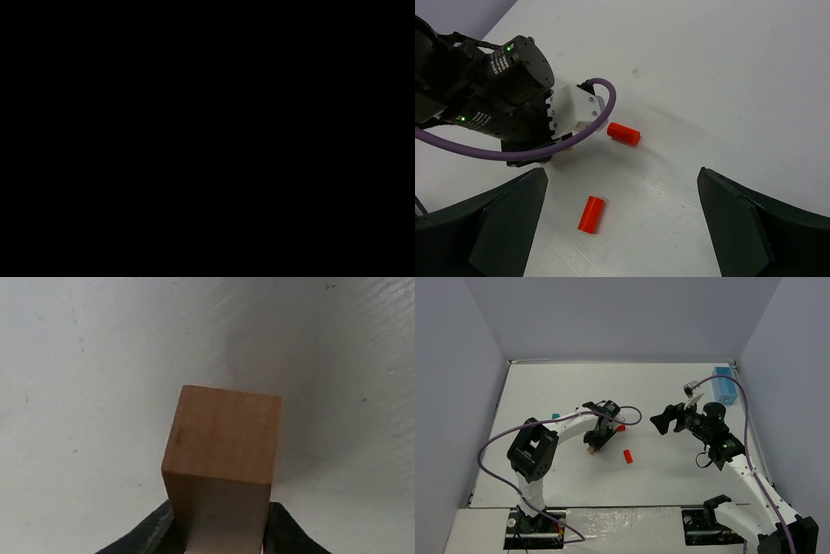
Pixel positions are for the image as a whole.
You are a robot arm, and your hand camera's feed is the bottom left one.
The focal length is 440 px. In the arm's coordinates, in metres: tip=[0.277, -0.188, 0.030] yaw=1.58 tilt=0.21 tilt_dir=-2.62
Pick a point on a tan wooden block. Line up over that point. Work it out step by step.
Tan wooden block: pixel (221, 452)
Going straight down, the gripper lands at: (225, 509)
Error right in the picture ≈ 0.003 m
Error up in the picture ≈ 0.047 m
Picture right, in the arm's axes = (cos(yaw), sin(yaw)) = (cos(1.58), sin(1.58)) = (-0.009, 1.000)
Picture up, in the arm's axes = (-sin(yaw), cos(yaw)) = (-1.000, -0.009)
Move = error right × picture right + error up × picture up = 0.003 × (-0.009, 1.000) + 0.047 × (-1.000, -0.009) = (-0.047, 0.003) m
New position = tip + move = (0.277, -0.188) + (-0.047, 0.003) = (0.230, -0.185) m
Length of the move = √((-0.047)² + 0.003²) = 0.047 m
Lined up before the move (within 0.02 m)? 0.047 ≥ 0.02, so no
